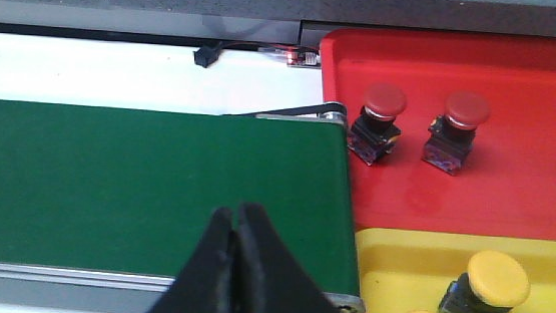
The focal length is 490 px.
- lens-to-yellow button near <499, 281> distance: 0.323 metres.
- lens-to-red button near <468, 110> distance: 0.426 metres.
- lens-to-red tray near <503, 191> distance: 0.460 metres.
- lens-to-yellow tray near <408, 267> distance: 0.401 metres.
